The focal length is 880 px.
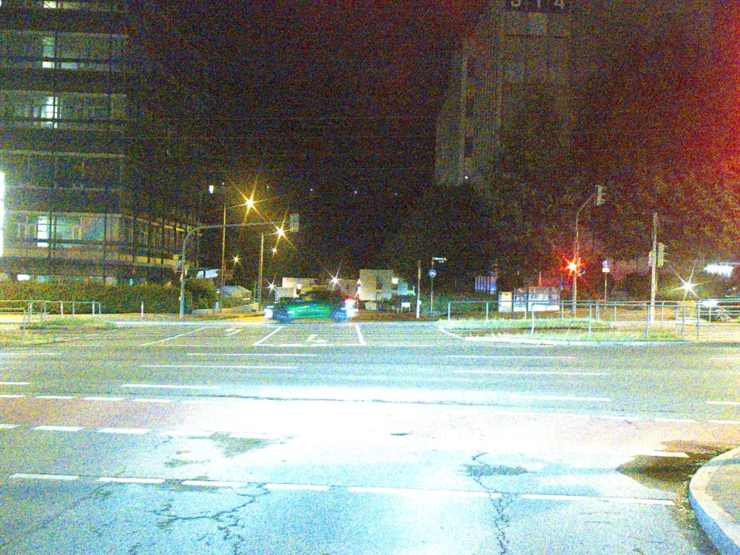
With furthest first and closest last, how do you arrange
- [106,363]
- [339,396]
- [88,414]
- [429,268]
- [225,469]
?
[429,268], [106,363], [339,396], [88,414], [225,469]

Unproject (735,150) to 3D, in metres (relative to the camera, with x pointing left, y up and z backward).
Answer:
(-21.37, 7.10, -50.53)

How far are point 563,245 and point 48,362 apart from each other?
126ft

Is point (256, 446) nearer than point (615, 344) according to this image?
Yes

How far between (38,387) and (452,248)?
4574cm

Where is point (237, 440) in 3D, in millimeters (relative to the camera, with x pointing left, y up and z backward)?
(1348, -1585, -9015)

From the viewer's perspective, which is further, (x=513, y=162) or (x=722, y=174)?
(x=513, y=162)

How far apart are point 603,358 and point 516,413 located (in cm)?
875

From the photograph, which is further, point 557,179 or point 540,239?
point 557,179

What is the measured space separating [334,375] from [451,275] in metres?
44.5

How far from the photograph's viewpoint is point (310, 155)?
27.8 m

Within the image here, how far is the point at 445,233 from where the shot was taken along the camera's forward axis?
5812 centimetres

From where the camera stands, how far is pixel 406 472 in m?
7.50

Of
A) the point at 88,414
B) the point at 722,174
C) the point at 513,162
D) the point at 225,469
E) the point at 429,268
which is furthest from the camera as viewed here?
the point at 429,268

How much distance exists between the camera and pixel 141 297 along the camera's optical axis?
56.1 meters

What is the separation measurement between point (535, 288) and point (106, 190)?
95.1 ft

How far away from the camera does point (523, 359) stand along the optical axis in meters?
19.2

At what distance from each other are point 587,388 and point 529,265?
3712 cm

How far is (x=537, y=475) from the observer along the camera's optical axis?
24.9 ft

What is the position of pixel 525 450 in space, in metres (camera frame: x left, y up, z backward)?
(-1.56, -1.65, -8.75)

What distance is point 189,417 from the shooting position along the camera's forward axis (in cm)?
1056

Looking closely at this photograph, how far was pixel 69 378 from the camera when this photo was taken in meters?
14.9

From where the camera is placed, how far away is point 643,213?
52255mm
